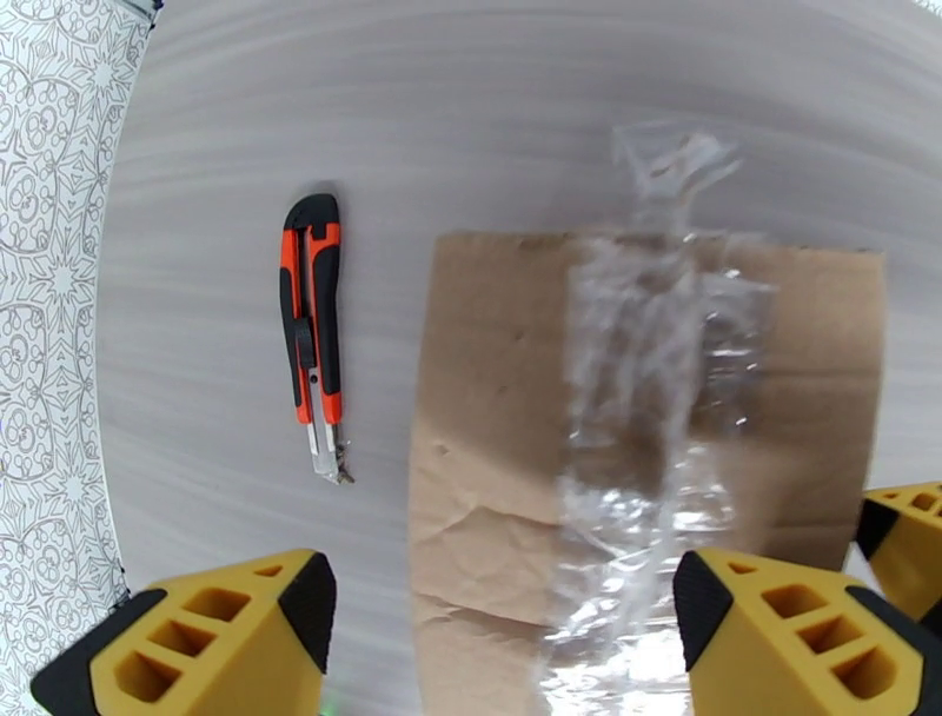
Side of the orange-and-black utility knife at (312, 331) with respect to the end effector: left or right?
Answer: left
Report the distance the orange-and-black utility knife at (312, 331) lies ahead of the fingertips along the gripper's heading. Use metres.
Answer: approximately 0.208 metres
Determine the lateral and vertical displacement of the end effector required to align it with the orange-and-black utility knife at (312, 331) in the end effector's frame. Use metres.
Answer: 0.115 metres to the left, 0.046 metres down
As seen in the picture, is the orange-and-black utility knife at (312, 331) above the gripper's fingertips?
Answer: yes
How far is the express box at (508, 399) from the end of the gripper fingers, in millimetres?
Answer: approximately 55 millimetres
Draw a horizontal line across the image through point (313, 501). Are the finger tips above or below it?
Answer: below
